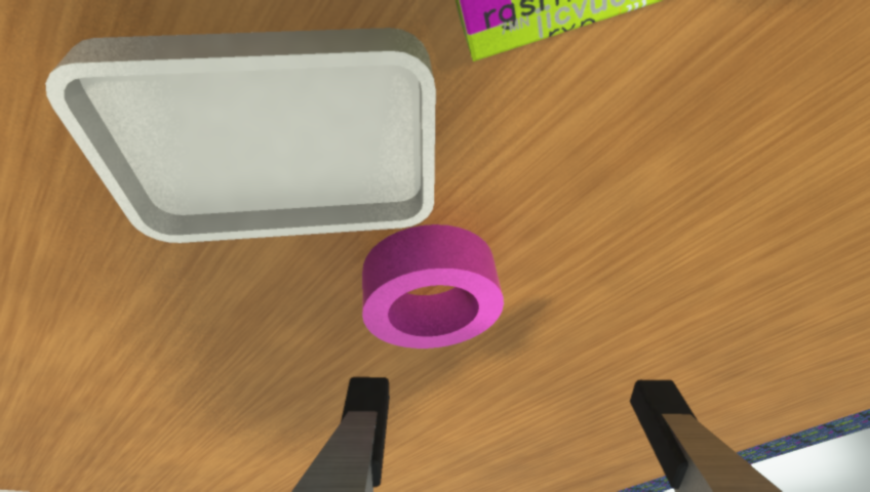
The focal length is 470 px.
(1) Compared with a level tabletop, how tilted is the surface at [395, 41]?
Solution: 90 deg.
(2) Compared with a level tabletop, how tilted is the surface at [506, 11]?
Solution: 0 deg.
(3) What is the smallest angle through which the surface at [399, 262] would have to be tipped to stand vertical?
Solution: 0 deg.
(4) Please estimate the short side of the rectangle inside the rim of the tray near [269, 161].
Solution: 5 centimetres.
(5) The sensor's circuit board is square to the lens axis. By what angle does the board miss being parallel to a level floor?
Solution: 49 deg.
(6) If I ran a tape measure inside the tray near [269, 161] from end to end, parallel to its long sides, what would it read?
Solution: 8 centimetres.
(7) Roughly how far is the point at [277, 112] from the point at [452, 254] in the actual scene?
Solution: 7 centimetres.
